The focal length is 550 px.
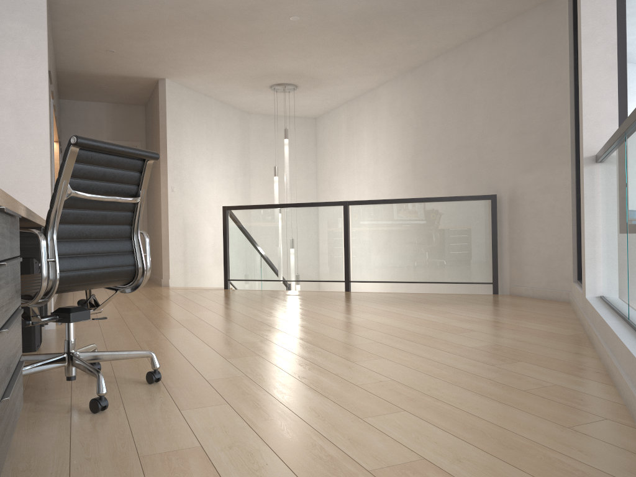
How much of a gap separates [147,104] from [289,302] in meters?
4.64

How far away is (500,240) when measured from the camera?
5.57 m

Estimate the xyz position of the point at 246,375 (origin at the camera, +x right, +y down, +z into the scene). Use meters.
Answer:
(-0.32, 0.62, 2.48)

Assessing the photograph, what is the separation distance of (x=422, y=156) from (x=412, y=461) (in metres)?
5.63

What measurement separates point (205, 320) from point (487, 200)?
10.1 ft

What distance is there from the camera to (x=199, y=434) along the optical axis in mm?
1749

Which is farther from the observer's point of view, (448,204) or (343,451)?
(448,204)

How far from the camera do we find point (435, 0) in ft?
16.1

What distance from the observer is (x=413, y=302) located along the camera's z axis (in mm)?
5033

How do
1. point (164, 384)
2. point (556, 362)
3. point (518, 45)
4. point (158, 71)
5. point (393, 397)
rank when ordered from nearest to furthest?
point (393, 397) → point (164, 384) → point (556, 362) → point (518, 45) → point (158, 71)

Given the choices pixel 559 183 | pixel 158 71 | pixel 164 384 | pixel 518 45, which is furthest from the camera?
pixel 158 71

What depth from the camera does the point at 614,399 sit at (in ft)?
6.66

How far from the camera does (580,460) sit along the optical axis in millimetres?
1493

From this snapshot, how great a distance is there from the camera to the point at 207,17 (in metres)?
5.19

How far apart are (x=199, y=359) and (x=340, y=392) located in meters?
0.94

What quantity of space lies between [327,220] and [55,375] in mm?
3947

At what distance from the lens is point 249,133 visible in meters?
9.25

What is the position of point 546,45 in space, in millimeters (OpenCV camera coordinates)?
(2068, -1753, 4991)

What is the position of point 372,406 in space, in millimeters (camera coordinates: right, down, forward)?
(197, 609, 1998)

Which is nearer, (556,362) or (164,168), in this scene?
(556,362)

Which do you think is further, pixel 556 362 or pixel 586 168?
pixel 586 168

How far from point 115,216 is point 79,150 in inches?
14.0

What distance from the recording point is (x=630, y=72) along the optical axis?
354 cm
